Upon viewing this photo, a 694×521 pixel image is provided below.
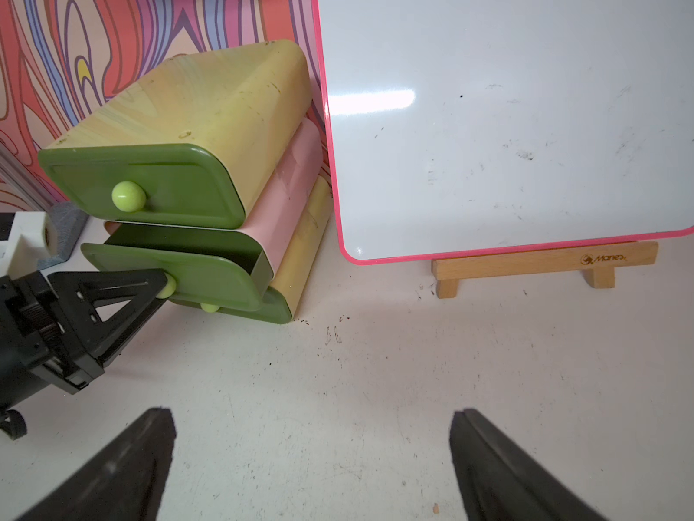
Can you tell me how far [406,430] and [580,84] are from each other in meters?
0.328

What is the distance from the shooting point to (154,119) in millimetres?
226

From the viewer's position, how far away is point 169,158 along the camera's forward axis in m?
0.198

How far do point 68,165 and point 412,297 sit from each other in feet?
1.203

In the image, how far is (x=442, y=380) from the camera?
0.988ft

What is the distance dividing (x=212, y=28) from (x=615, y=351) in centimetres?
58.8

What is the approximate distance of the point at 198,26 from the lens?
386mm

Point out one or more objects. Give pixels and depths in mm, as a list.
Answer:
- top drawer (184,189): 220 mm
- bottom drawer (270,311): 336 mm

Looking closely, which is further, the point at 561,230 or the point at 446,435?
the point at 561,230

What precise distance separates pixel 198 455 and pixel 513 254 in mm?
368

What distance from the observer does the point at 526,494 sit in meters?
0.068

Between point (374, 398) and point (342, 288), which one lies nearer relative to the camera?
point (374, 398)

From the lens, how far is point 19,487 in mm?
265

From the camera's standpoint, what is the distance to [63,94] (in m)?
0.460

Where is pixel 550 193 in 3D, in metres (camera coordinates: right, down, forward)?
(0.198, -0.062, 0.312)

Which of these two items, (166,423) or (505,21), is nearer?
(166,423)

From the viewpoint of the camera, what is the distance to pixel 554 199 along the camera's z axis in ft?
1.028

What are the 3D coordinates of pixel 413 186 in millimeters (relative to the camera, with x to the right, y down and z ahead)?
(67, -71, 312)
